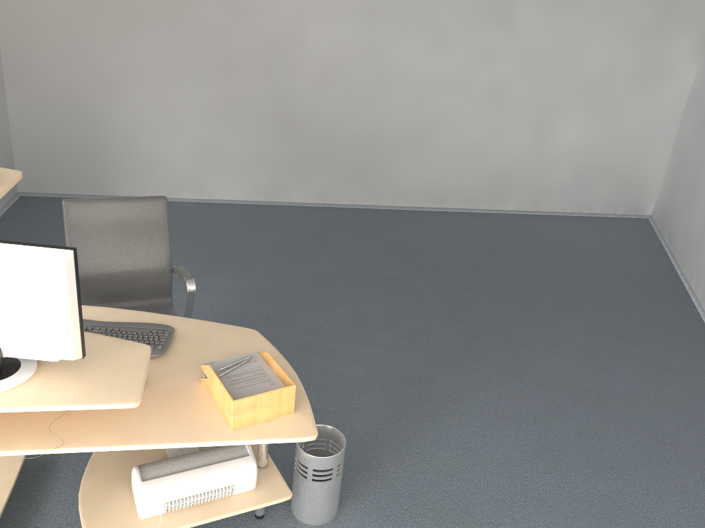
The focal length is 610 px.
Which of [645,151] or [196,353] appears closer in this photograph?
[196,353]

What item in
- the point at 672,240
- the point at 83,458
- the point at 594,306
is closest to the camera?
the point at 83,458

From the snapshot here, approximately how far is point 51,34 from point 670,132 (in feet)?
21.3

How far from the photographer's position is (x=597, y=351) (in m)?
4.22

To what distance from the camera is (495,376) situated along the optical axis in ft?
12.5

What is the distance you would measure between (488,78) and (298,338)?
3776 mm

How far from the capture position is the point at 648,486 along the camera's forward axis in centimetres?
302

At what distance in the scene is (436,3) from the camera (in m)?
5.91

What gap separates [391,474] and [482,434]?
0.62m

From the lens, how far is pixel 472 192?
268 inches

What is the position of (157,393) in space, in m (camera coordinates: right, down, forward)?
(-0.68, 0.45, 2.13)

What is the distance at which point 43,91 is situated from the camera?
18.3 ft

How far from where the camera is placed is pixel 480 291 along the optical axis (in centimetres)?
493

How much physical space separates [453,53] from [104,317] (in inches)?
187

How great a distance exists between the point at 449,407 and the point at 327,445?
3.37ft

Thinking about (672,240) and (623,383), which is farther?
(672,240)

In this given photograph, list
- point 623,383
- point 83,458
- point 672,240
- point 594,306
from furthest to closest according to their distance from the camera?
1. point 672,240
2. point 594,306
3. point 623,383
4. point 83,458

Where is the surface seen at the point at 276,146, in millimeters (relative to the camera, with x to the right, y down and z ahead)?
(-771, -1190, 6188)

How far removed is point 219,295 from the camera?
4426 mm

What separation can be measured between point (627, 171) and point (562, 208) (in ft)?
2.79

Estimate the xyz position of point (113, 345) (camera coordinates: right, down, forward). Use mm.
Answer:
(-822, 280, 2098)

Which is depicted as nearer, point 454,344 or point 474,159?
point 454,344

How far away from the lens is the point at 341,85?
19.9 feet
